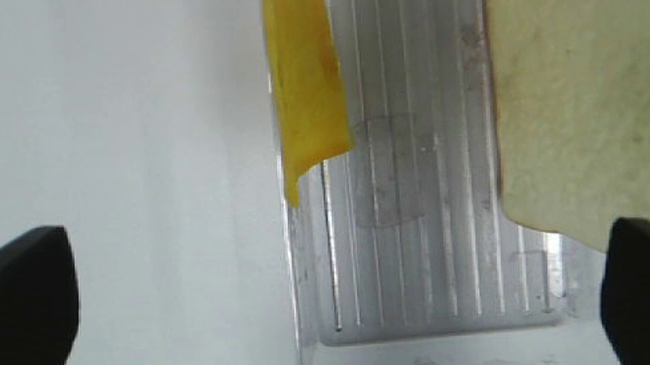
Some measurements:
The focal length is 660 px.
The lateral move that lines the hand up with the bread slice @ x=630, y=68 is 10 cm to the right.
To be level with the bread slice @ x=630, y=68, the gripper must still advance 10 cm.
